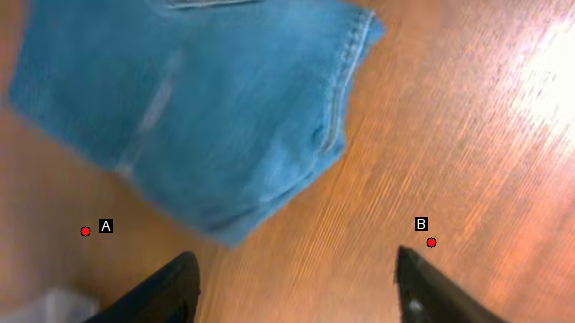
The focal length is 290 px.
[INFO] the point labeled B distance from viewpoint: 9.5 inches
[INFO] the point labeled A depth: 13.0 inches
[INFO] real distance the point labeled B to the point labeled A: 14.2 inches
